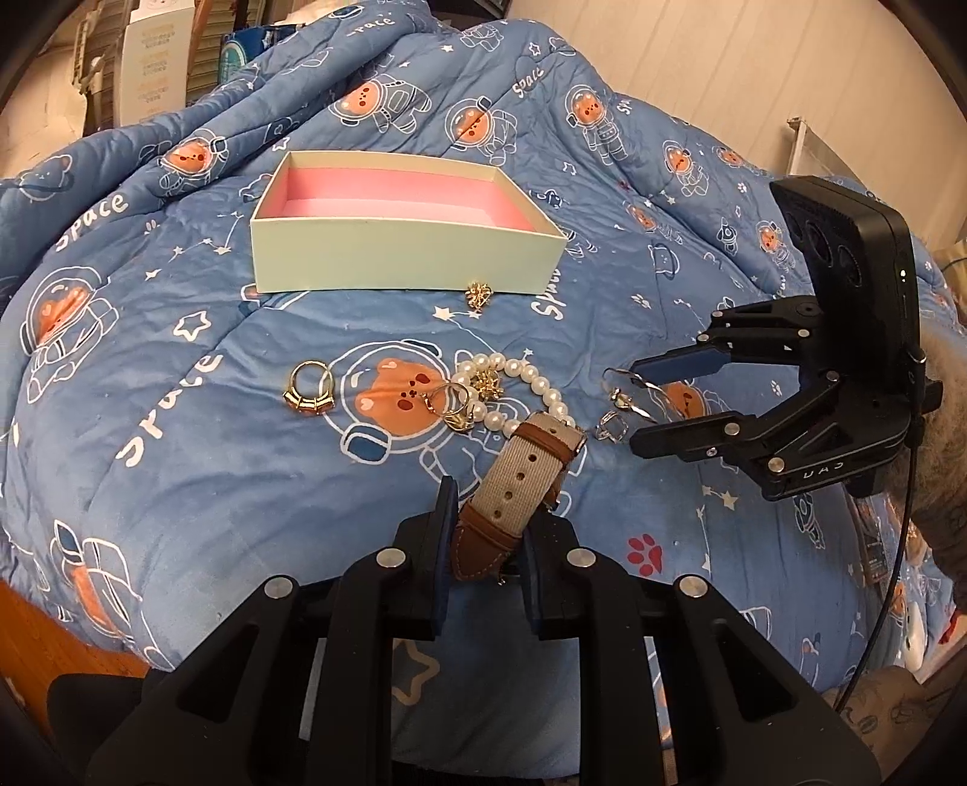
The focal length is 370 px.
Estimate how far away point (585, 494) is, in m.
0.161
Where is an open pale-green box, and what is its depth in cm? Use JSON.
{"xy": [399, 263], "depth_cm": 20.9}
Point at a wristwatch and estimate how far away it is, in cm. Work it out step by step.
Location: (514, 484)
Endpoints: (481, 479), (532, 514)
Apparent size = sqrt((532 - 481)^2 + (514 - 479)^2) = 62 px
Physical size: about 1.7 cm
Depth = focal length * physical size / apparent size = 370 * 1.7 / 62 = 10.1 cm
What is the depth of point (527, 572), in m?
0.078
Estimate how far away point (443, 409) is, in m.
0.173
